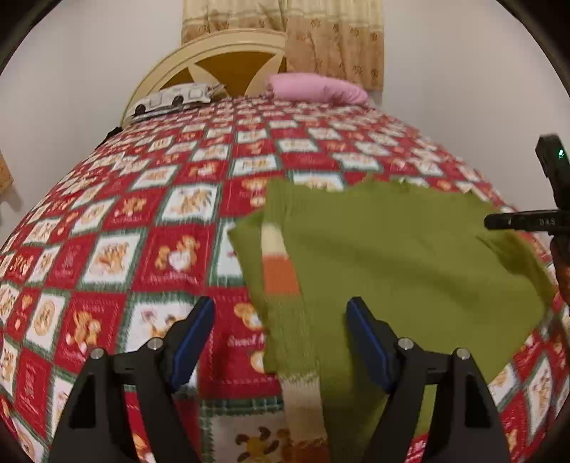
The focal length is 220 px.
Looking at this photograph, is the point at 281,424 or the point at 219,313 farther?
the point at 219,313

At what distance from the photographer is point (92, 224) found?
0.253 meters

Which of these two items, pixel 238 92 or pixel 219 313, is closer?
pixel 219 313

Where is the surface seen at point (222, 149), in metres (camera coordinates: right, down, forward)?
(-0.119, -0.201, 0.436)

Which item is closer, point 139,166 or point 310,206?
point 310,206

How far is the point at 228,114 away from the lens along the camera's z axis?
75.2 centimetres

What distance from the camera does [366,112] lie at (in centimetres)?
85.4

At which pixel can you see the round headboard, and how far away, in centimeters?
[221, 61], 109.1 centimeters

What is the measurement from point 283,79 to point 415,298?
4.133ft

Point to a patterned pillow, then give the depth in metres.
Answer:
(175, 100), 0.976 metres

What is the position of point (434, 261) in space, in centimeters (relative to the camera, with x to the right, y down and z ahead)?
(15.9, 2.0, 17.8)

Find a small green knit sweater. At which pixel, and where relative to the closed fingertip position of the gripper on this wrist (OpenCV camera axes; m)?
(392, 256), offset (0.110, -0.020, 0.056)

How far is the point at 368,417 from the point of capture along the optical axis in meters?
0.093

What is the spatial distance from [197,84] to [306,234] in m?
1.331

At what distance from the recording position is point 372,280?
0.539 ft

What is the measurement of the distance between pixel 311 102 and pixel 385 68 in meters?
1.029

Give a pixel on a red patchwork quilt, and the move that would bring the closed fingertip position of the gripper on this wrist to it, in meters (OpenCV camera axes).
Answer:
(125, 232), offset (-0.202, -0.048, 0.108)

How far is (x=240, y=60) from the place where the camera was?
110.9 centimetres

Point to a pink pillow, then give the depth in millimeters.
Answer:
(317, 87), 906 millimeters

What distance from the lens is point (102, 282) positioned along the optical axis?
18.0 centimetres

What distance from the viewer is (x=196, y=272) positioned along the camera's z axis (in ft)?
0.644

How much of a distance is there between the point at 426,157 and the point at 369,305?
0.516 m
